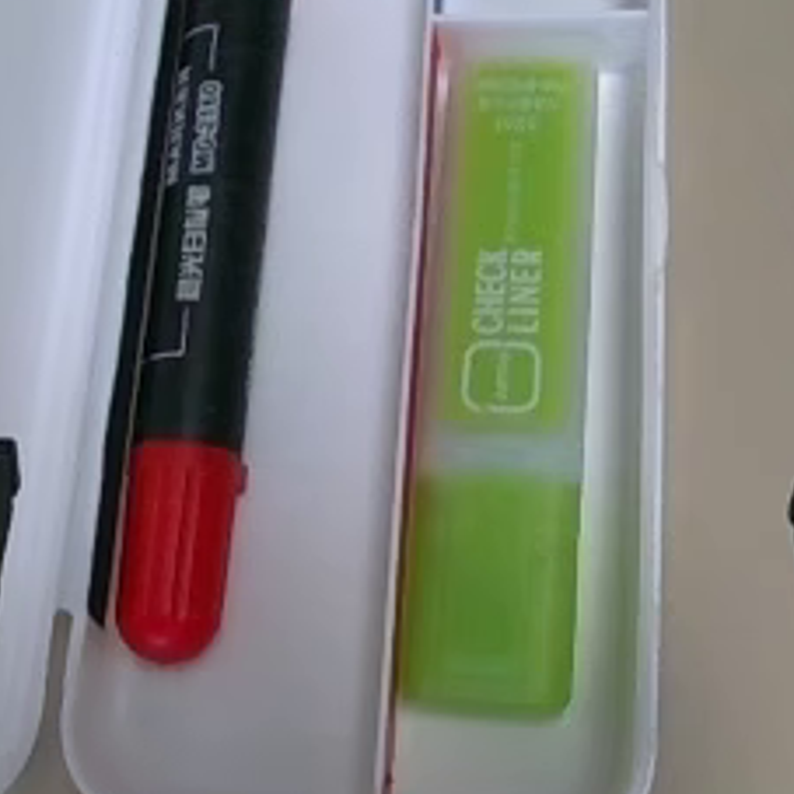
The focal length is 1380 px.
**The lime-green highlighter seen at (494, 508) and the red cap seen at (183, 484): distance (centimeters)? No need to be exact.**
About 5 cm.

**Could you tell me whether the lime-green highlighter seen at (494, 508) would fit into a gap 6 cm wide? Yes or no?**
Yes.

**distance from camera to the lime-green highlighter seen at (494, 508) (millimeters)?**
Maybe 204 mm.

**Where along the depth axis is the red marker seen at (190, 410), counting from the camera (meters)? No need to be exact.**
Around 0.21 m.

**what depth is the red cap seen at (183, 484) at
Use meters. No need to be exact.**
Depth: 0.21 m.

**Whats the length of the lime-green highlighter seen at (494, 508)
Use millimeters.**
I'd say 105 mm.

